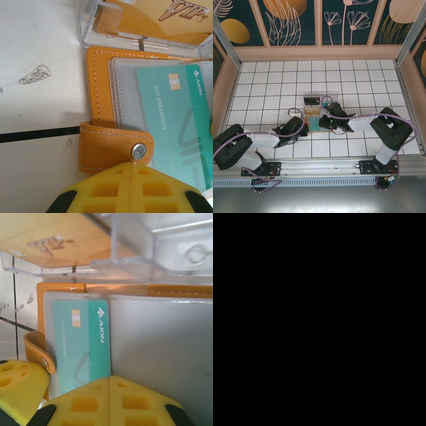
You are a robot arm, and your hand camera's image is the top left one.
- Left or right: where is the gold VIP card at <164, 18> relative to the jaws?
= right
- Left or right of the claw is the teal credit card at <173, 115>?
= right
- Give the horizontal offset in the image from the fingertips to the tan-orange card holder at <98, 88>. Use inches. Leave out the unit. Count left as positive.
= 0.7
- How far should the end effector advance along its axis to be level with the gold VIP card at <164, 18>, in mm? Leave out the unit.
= 48
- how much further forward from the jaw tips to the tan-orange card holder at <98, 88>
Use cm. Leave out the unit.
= 2.0
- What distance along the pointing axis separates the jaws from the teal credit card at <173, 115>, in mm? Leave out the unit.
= 29
